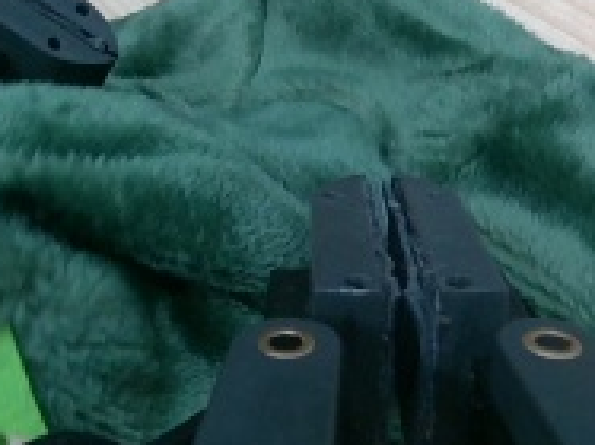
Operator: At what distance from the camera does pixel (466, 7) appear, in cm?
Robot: 15.4
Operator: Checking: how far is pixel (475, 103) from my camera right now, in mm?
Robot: 126
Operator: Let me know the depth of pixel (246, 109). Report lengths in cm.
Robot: 16.0
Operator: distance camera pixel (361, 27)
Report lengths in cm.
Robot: 16.3
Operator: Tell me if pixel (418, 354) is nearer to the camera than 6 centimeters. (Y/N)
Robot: N
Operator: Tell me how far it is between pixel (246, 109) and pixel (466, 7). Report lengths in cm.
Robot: 5.5
